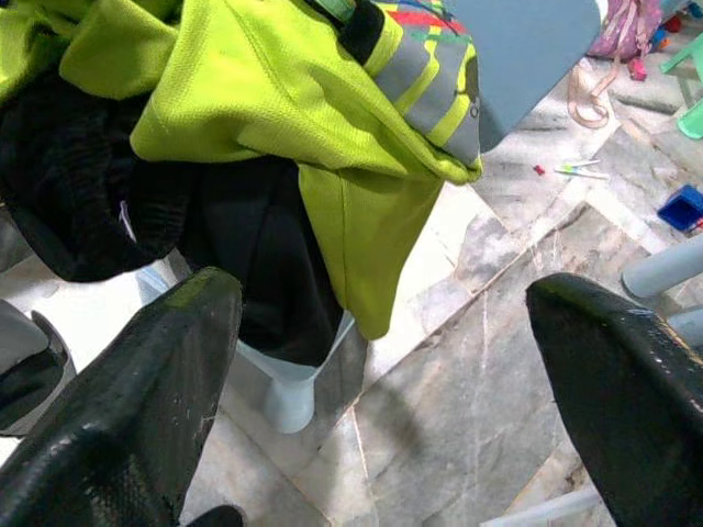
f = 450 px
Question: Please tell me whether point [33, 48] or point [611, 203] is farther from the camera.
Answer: point [611, 203]

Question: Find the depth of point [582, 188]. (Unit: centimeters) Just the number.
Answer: 108.7

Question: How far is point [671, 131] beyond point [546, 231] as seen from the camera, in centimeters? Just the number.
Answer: 21.2

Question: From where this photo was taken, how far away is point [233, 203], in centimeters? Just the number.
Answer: 22.8

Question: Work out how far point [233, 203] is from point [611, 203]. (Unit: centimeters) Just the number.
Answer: 111.4

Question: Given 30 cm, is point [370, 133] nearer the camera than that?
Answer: yes

